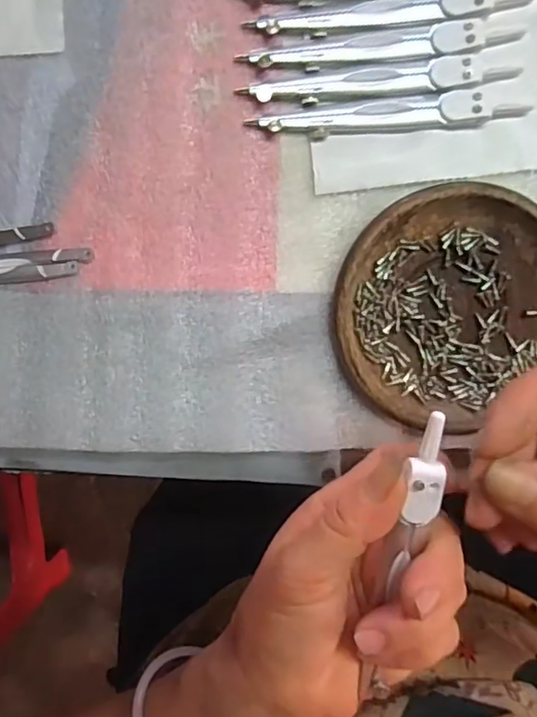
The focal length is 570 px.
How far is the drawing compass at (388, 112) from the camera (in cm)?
27.5
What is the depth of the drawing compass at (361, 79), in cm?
27.4
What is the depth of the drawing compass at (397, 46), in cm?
27.2
